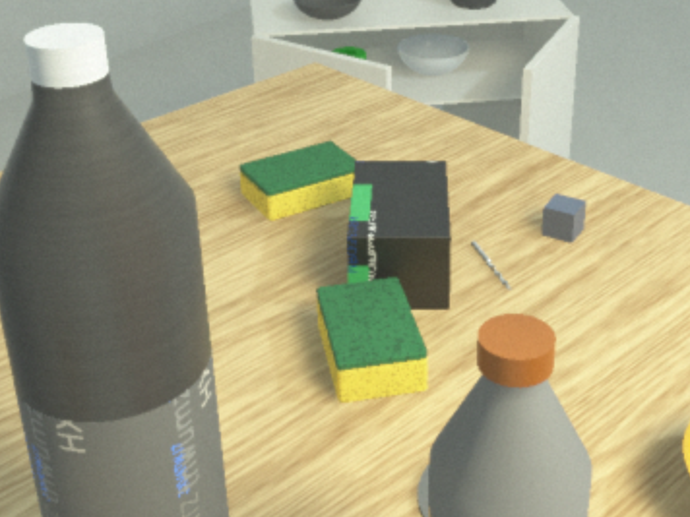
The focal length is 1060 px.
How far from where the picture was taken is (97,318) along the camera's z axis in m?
0.43

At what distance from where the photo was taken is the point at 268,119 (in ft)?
3.59

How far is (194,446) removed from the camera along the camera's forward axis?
492 mm

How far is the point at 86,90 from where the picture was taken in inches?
16.26

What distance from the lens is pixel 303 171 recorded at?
92.4 centimetres

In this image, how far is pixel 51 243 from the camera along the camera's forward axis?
41.8 centimetres

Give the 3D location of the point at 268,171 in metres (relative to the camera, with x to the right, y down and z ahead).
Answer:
(-0.067, -0.076, 0.926)

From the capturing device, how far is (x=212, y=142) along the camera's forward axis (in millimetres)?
1050

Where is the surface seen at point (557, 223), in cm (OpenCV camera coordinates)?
(17.4, -2.9, 86.4)

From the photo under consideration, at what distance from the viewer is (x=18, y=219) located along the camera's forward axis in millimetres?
422

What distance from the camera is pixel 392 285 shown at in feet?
2.50
